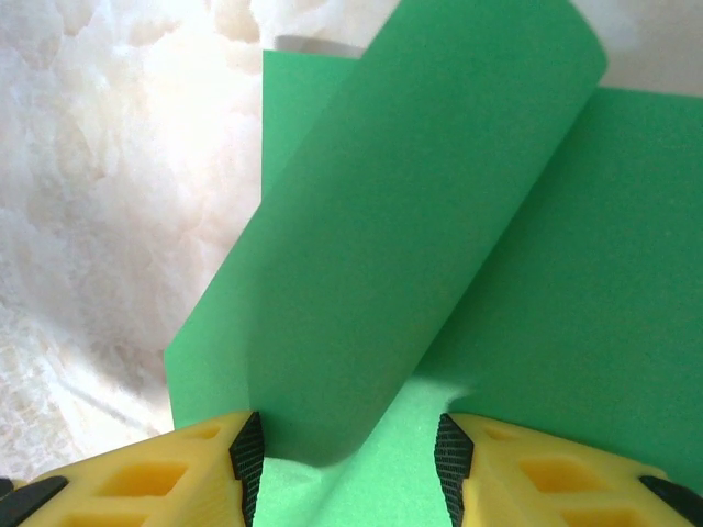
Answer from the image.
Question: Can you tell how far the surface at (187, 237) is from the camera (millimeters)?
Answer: 129 mm

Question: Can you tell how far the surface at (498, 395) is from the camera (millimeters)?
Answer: 80 mm

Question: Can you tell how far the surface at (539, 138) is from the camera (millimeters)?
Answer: 61 mm

